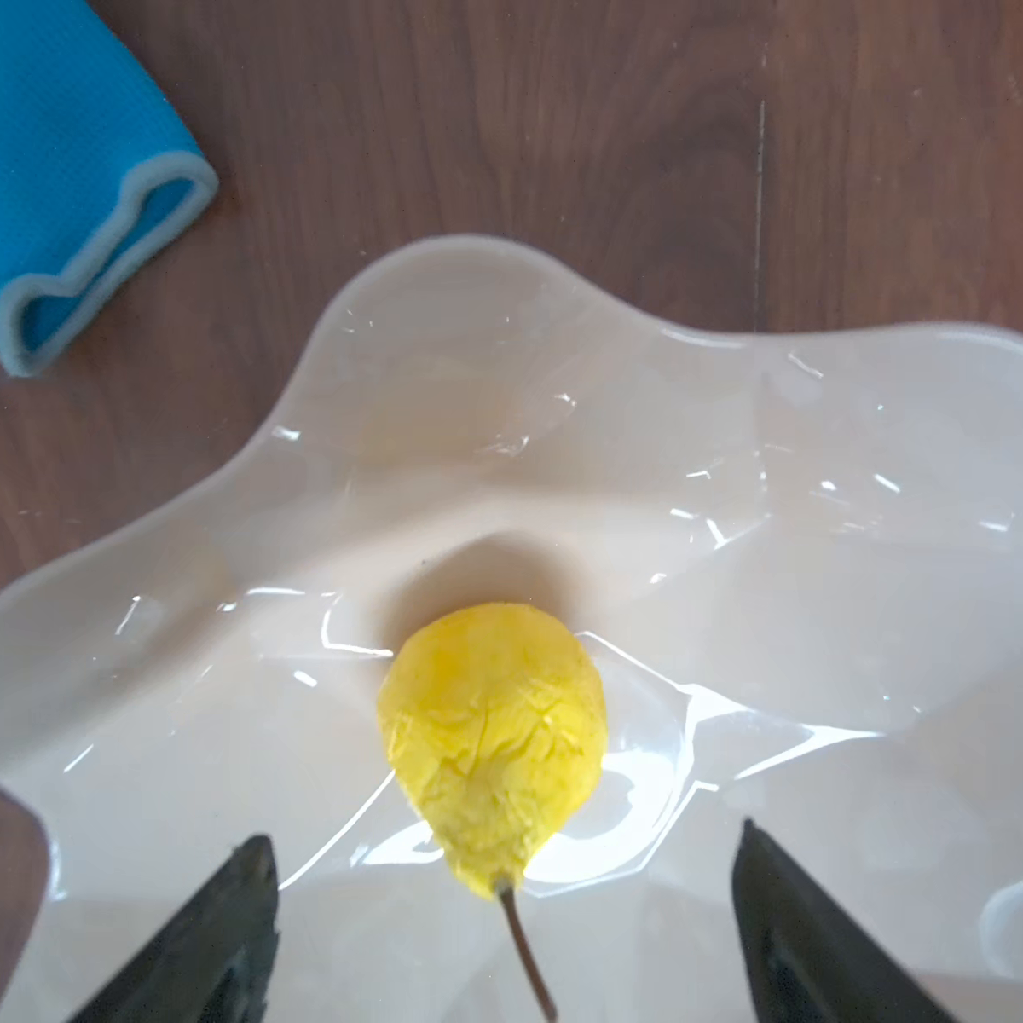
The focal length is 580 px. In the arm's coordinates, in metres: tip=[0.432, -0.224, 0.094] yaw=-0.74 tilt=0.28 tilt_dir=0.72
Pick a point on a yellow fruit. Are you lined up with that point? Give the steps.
Yellow fruit: at (491, 708)
Where the gripper would land: (500, 747)
Error right in the image ≈ -0.002 m
Error up in the image ≈ 0.006 m
Image right, in the arm's axes = (cos(yaw), sin(yaw)) = (cos(-0.74), sin(-0.74)) = (0.738, -0.674)
Image up, in the arm's axes = (-sin(yaw), cos(yaw)) = (0.674, 0.738)
Move = error right × image right + error up × image up = -0.002 × (0.738, -0.674) + 0.006 × (0.674, 0.738) = (0.003, 0.006) m
Target = tip + move = (0.432, -0.224) + (0.003, 0.006) = (0.435, -0.218) m
Distance to move = √(0.003² + 0.006²) = 0.007 m
Lined up (within 0.02 m)? 0.007 < 0.02, so yes
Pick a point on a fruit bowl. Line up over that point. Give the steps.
Fruit bowl: at (923, 790)
Where the gripper would land: (500, 747)
Error right in the image ≈ 0.118 m
Error up in the image ≈ -0.029 m
Image right, in the arm's axes = (cos(yaw), sin(yaw)) = (cos(-0.74), sin(-0.74)) = (0.738, -0.674)
Image up, in the arm's axes = (-sin(yaw), cos(yaw)) = (0.674, 0.738)
Move = error right × image right + error up × image up = 0.118 × (0.738, -0.674) + (-0.029) × (0.674, 0.738) = (0.068, -0.101) m
Target = tip + move = (0.432, -0.224) + (0.068, -0.101) = (0.500, -0.325) m
Distance to move = √(0.068² + (-0.101)²) = 0.122 m
Already lined up (within 0.02 m)? 0.122 ≥ 0.02, so no
